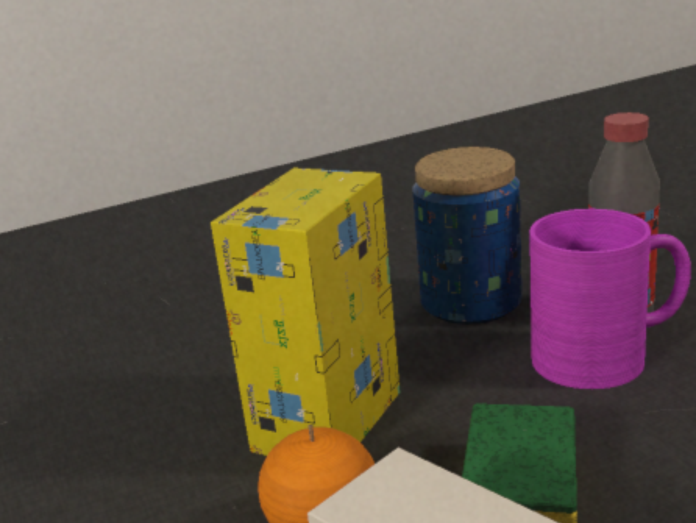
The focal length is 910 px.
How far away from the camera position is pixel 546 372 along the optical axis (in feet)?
2.144

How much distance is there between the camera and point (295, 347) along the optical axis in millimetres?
549

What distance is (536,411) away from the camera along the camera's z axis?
56.4cm

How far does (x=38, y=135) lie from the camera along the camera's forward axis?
1.040 m

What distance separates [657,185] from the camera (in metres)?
0.674

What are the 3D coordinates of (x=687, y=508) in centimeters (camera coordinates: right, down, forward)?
(19.1, 13.9, 51.9)

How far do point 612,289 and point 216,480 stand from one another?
0.288 metres

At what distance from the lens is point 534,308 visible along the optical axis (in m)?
0.649

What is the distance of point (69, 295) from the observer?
0.872 metres

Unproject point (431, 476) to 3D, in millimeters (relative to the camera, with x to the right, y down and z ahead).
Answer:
(39, 101, 428)

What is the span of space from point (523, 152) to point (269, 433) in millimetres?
650

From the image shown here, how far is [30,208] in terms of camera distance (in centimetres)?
106.3

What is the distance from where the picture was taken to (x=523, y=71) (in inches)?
51.21

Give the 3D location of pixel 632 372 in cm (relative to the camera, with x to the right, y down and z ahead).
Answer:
(19.8, 7.7, 64.2)

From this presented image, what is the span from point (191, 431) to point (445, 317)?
0.752ft
